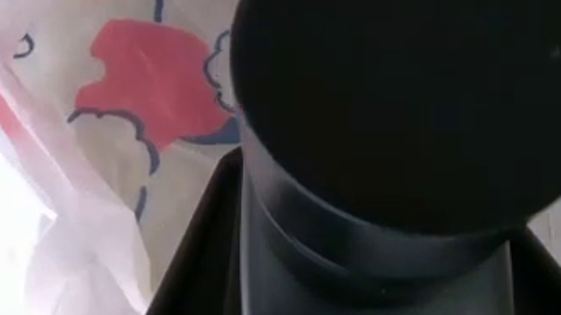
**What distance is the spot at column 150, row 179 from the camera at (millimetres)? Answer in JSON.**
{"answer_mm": 182}

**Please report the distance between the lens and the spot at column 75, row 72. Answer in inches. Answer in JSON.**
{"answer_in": 7.1}

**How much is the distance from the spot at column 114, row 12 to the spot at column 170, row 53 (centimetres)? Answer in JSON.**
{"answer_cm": 2.1}

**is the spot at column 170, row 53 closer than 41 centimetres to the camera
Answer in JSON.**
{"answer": true}

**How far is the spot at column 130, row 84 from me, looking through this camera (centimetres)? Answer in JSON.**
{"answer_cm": 18.2}

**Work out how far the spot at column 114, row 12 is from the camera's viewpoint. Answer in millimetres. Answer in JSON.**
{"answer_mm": 180}

